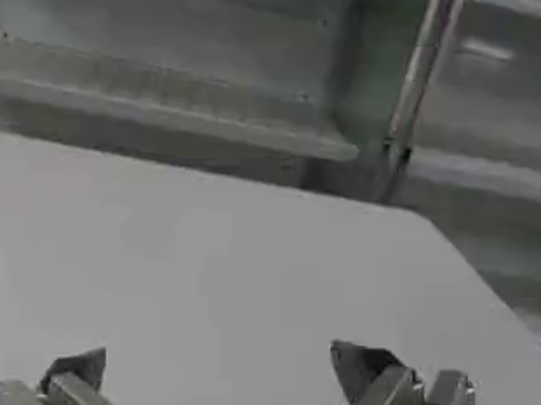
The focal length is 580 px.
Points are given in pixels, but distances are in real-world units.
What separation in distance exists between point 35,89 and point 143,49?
0.415 metres

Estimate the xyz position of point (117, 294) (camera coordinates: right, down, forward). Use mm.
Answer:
(-105, 63, 381)

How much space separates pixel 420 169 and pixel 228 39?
23.49 inches

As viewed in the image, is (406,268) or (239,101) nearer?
(406,268)

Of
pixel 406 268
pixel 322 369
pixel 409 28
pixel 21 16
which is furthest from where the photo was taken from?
pixel 21 16

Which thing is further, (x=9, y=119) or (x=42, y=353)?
(x=9, y=119)

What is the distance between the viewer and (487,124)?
1.633 meters

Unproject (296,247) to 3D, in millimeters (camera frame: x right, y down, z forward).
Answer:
(22, 42, 533)

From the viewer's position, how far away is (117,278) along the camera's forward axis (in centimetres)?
40.1

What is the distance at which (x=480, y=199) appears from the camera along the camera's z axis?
1688mm

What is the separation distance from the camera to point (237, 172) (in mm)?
1593

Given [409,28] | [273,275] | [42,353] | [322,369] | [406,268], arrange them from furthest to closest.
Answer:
[409,28]
[406,268]
[273,275]
[322,369]
[42,353]

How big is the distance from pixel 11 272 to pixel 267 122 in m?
0.942

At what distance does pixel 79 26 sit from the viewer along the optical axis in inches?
56.63

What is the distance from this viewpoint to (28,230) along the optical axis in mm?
433

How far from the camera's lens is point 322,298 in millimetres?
454

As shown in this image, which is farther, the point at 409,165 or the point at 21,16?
the point at 21,16

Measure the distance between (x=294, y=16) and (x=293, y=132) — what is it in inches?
15.86

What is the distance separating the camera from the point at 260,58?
151.7 cm

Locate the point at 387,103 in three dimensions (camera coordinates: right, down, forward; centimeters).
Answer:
(22.5, -19.4, 118.4)

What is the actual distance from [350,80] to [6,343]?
4.263 ft

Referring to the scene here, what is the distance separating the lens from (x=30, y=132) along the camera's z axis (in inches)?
58.72

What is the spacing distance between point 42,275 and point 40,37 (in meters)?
1.236
